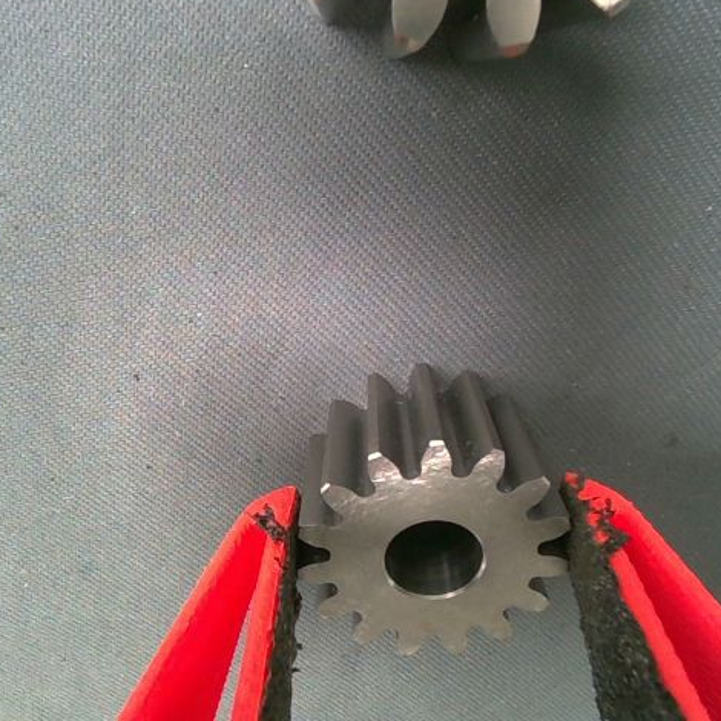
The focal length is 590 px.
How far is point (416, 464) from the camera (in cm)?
8.1
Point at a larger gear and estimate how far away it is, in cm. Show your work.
Position in the image: (433, 510)
Opposite edges: (303, 506), (565, 513)
Apparent size = √((565 - 303)² + (513 - 506)²) = 262 px
Actual size ≈ 3.7 cm
Depth = focal length · actual size / apparent size = 590 · 3.7 / 262 = 8.3 cm
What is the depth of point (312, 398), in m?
0.108
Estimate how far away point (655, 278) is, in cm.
10.1
